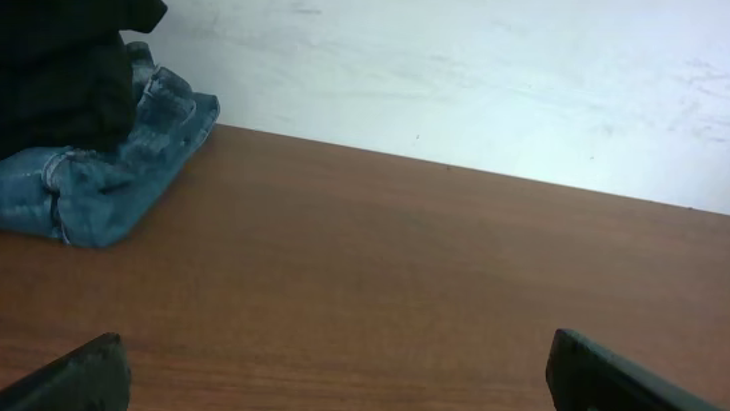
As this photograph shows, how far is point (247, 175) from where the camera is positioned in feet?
1.622

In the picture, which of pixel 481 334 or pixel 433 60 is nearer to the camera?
pixel 481 334

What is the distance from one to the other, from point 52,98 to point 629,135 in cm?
70.0

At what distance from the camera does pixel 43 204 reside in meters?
0.306

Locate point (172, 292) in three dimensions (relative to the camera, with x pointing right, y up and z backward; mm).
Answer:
(-145, -66, -319)

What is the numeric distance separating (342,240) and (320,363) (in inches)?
5.87

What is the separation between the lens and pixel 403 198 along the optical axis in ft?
1.749

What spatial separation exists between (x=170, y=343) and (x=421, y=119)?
44.3 centimetres

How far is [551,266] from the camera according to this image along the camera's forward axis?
18.74 inches

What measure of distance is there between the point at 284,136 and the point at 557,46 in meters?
0.380

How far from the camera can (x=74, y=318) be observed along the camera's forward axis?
280 millimetres

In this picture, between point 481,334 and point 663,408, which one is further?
point 481,334

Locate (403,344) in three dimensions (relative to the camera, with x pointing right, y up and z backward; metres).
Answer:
(0.029, -0.106, -0.331)

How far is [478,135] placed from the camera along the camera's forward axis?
0.629 meters

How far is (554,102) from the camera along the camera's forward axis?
608 mm

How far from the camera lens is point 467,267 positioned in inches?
17.25

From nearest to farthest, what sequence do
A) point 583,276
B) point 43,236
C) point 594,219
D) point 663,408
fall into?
point 663,408, point 43,236, point 583,276, point 594,219

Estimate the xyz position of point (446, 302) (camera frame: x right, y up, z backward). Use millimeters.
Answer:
(71, -85, -384)

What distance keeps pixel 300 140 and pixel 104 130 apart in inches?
11.57

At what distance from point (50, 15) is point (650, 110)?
2.317 ft

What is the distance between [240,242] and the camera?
389 millimetres

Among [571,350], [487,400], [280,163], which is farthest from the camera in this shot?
[280,163]

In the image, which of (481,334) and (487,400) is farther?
(481,334)
